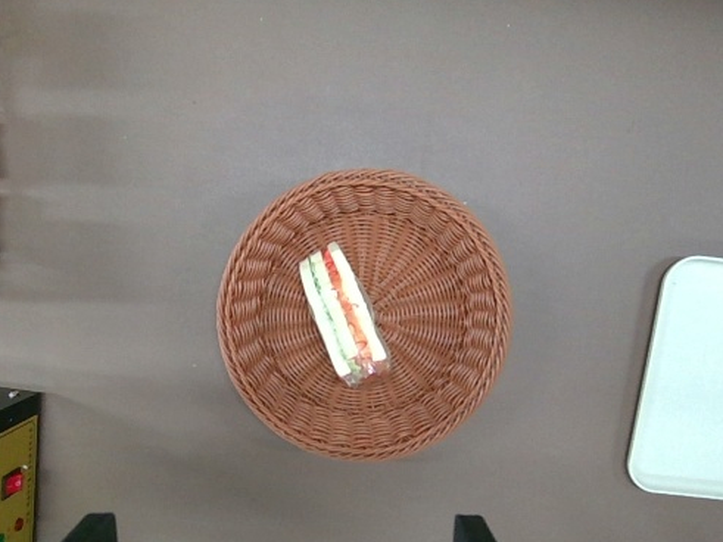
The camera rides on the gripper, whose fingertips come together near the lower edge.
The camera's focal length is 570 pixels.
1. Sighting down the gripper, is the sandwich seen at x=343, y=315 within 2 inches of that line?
Yep.
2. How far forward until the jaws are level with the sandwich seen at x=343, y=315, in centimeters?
37.1
